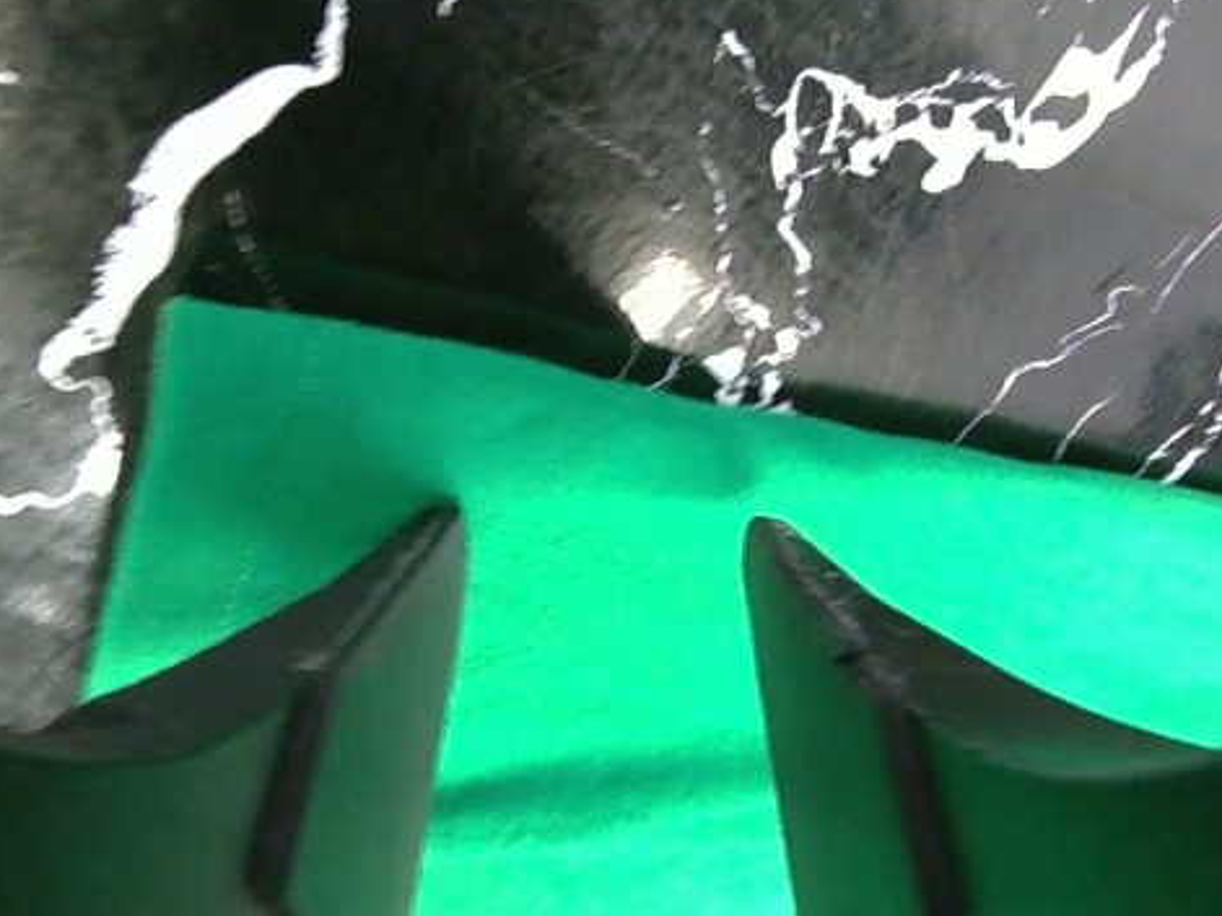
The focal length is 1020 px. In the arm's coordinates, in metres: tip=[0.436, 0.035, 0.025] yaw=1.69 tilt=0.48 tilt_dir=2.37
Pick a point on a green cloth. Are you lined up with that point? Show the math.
Green cloth: pixel (605, 878)
Spot straight below the gripper: (585, 511)
Error right in the image: about 0.004 m
Error up in the image: about -0.097 m
Image right, in the arm's axes = (cos(yaw), sin(yaw)) = (cos(1.69), sin(1.69)) = (-0.119, 0.993)
Image up, in the arm's axes = (-sin(yaw), cos(yaw)) = (-0.993, -0.119)
Move = error right * image right + error up * image up = 0.004 * (-0.119, 0.993) + (-0.097) * (-0.993, -0.119) = (0.096, 0.016) m
New position = tip + move = (0.436, 0.035) + (0.096, 0.016) = (0.532, 0.051) m
Distance to move = sqrt(0.096^2 + 0.016^2) = 0.097 m
Lined up (within 0.02 m)? 0.097 >= 0.02, so no
